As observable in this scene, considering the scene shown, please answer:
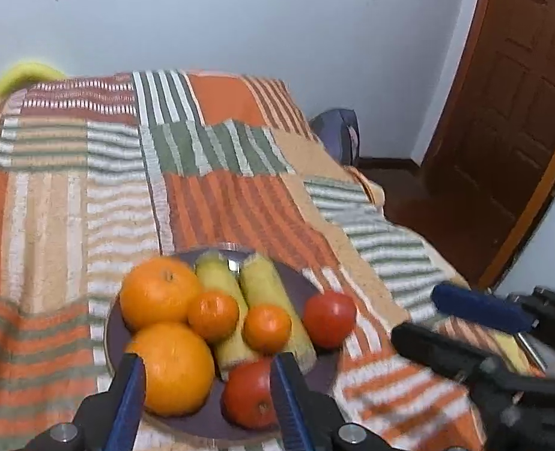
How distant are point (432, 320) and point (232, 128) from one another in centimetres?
39.0

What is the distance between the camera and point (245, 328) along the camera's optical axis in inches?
10.01

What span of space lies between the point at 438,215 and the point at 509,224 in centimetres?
42.9

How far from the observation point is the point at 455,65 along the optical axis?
6.106 feet

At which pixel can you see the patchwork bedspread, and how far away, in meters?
(64, 217), 0.352 meters

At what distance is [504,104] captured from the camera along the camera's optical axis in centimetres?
165.9

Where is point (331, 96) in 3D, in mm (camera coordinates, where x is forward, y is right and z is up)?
(1688, 272, 617)

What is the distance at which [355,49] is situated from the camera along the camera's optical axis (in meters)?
1.580

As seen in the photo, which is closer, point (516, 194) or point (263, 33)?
point (263, 33)

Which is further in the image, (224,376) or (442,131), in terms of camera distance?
(442,131)

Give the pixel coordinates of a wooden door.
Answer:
(528, 78)

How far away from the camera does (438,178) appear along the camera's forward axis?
212.8 centimetres

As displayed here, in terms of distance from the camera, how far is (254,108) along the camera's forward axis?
631 mm

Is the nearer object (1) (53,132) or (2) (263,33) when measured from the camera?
(1) (53,132)

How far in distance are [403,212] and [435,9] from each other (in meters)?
1.157

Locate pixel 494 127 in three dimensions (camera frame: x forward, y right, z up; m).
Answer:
(1.745, 1.214, 0.563)

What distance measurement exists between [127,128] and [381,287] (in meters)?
0.395

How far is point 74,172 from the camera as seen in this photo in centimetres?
38.9

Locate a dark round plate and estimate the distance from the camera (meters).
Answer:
(320, 374), 0.274 meters

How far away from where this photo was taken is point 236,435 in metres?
0.220
